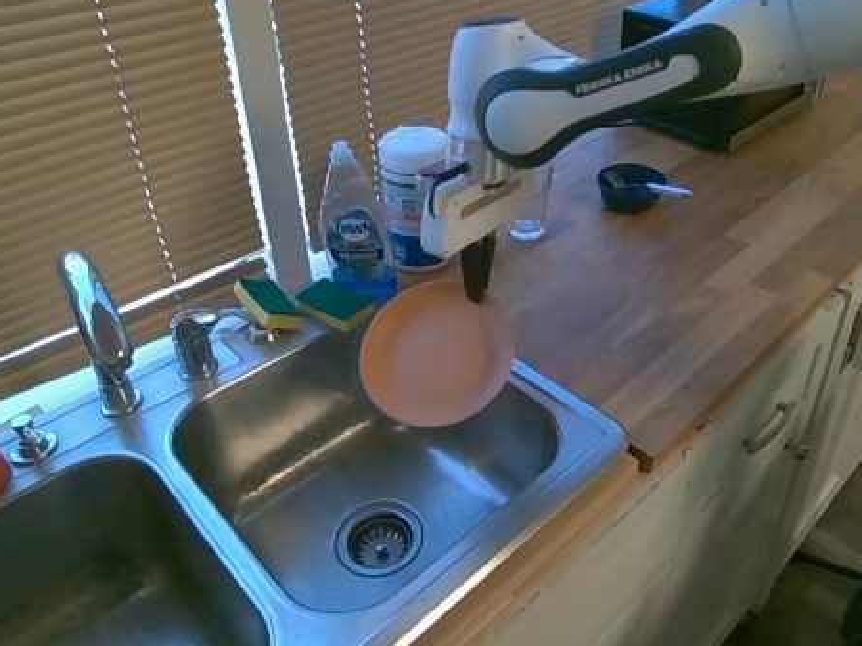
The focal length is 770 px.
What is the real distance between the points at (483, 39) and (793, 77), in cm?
31.4
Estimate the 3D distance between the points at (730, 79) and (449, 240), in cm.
34.7
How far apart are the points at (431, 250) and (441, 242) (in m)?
0.02
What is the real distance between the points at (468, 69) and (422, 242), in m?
0.20
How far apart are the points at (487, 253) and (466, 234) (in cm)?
7.9
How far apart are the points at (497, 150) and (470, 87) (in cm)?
11.3
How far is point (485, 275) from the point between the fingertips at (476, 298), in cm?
3.7
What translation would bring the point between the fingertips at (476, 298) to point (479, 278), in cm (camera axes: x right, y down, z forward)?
0.5, -2.7, -2.7
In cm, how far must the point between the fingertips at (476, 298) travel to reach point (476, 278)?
4.0
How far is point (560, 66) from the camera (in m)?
0.81
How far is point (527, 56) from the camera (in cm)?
83.2
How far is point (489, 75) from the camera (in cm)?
83.4
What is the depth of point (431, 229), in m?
0.86
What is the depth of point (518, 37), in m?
0.83
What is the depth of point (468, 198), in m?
0.88
